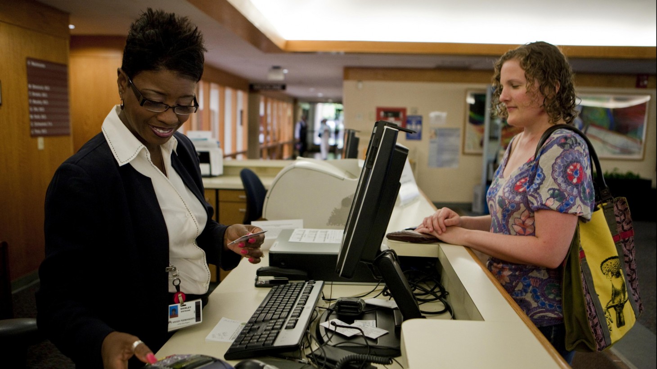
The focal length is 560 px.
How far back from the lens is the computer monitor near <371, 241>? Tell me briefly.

1.2 m, roughly.

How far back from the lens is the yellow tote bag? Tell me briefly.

1.4 m, roughly.

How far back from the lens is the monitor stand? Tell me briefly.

1.4 m, roughly.

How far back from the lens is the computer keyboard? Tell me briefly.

1.3 m, roughly.

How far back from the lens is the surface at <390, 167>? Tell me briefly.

1.2 m, roughly.

